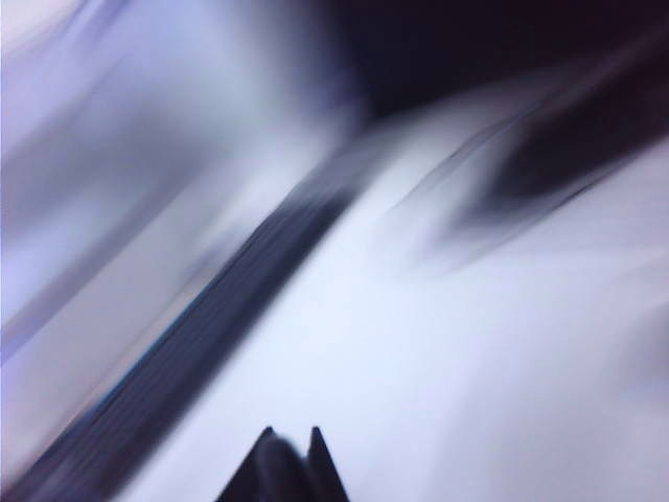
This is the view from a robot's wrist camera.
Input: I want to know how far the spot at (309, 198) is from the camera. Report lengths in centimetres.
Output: Roughly 67.6 cm.
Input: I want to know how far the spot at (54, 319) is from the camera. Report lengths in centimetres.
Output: Roughly 75.2 cm.
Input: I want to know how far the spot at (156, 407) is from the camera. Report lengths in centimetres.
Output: Roughly 48.4 cm.
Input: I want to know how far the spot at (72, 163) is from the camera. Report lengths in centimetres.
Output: Roughly 78.1 cm.
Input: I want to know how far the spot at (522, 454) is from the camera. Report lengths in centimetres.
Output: Roughly 26.3 cm.
